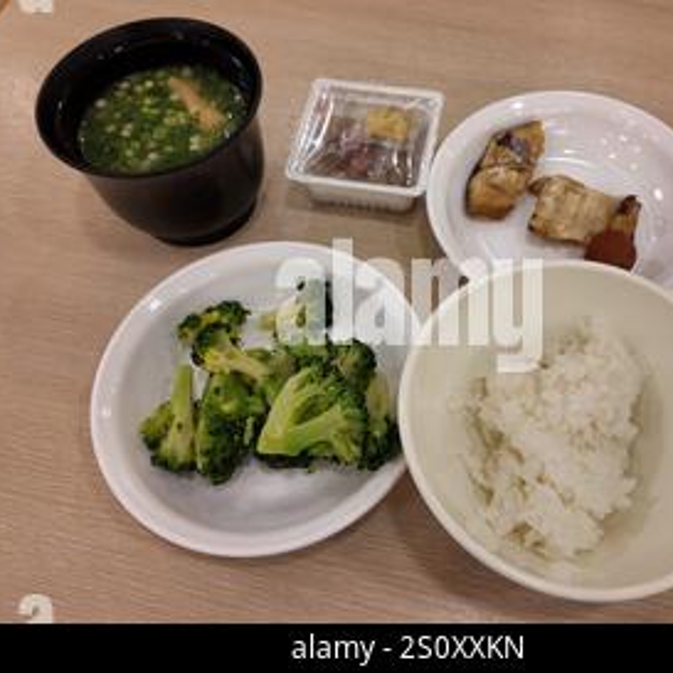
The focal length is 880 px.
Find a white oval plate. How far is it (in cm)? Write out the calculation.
Position in the image: (255, 484)
Opposite edges: (213, 553), (252, 245)
Apparent size = sqrt((252 - 213)**2 + (553 - 245)**2) = 310 px
True size ~ 12.4 cm
Depth = focal length * true size / apparent size = 880 * 12.4 / 310 = 35.2 cm
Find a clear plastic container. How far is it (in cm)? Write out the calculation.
Position in the image: (366, 144)
Opposite edges: (289, 159), (437, 126)
Apparent size = sqrt((437 - 289)**2 + (159 - 126)**2) = 152 px
True size ~ 7.4 cm
Depth = focal length * true size / apparent size = 880 * 7.4 / 152 = 42.8 cm
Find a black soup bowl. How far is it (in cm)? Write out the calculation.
Position in the image: (173, 188)
Opposite edges: (92, 38), (237, 228)
Apparent size = sqrt((237 - 92)**2 + (228 - 38)**2) = 239 px
True size ~ 10.3 cm
Depth = focal length * true size / apparent size = 880 * 10.3 / 239 = 37.9 cm
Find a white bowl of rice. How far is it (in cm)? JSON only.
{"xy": [583, 435], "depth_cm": 33.3}
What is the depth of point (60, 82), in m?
0.368
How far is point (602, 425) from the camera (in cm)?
33.4
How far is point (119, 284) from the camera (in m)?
0.412
